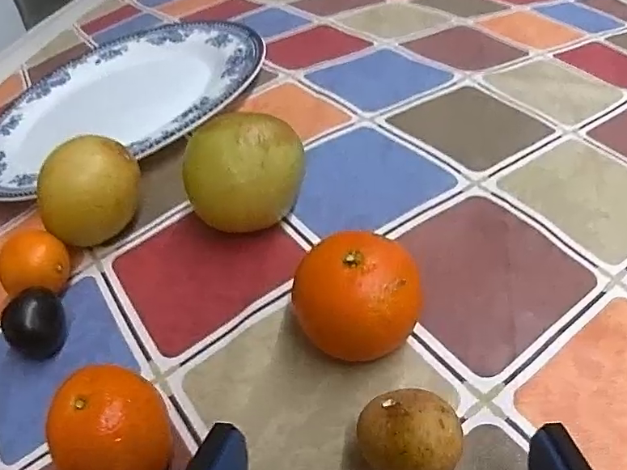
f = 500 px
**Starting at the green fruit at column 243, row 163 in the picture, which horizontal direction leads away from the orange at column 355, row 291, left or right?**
left

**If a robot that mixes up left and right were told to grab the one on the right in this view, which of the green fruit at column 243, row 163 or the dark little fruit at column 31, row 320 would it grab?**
the dark little fruit

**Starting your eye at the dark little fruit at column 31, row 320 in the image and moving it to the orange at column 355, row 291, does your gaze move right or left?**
right

